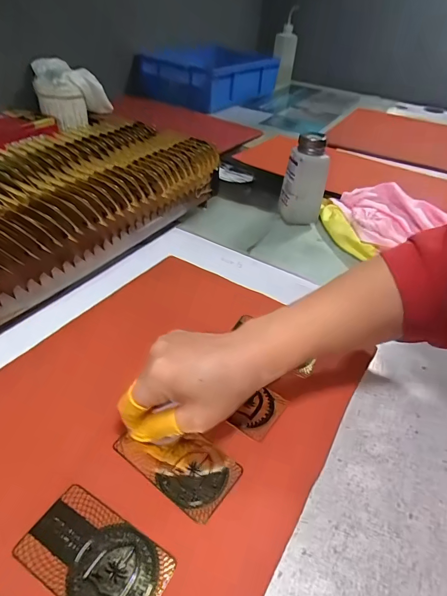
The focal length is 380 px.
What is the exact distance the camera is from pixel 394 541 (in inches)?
9.86

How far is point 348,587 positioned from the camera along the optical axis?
0.23 metres

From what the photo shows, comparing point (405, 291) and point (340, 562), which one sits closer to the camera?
point (340, 562)

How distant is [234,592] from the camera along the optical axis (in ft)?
0.72

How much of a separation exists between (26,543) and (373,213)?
22.08 inches

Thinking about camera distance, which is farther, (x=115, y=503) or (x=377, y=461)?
(x=377, y=461)

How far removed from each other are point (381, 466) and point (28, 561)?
0.804 ft

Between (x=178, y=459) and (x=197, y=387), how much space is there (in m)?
0.06

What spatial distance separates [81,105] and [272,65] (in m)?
0.63

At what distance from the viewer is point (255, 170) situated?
713 millimetres

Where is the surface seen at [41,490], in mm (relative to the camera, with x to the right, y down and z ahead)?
(-119, 126, 248)

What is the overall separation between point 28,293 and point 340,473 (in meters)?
0.32

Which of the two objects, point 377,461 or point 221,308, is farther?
point 221,308

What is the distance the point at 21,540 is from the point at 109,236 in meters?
0.30

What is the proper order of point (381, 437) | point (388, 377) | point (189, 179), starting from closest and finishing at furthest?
1. point (381, 437)
2. point (388, 377)
3. point (189, 179)

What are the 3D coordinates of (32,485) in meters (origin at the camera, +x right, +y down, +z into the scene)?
(-0.125, 0.123, 0.250)

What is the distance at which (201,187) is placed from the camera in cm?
56.8

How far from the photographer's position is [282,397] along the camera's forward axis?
1.051 ft

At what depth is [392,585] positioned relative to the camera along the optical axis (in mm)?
231

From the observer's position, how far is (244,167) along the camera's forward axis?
719 millimetres

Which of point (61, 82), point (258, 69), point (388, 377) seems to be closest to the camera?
point (388, 377)

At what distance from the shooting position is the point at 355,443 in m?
0.30

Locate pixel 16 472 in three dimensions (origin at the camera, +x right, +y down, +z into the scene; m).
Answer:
(-0.139, 0.117, 0.254)
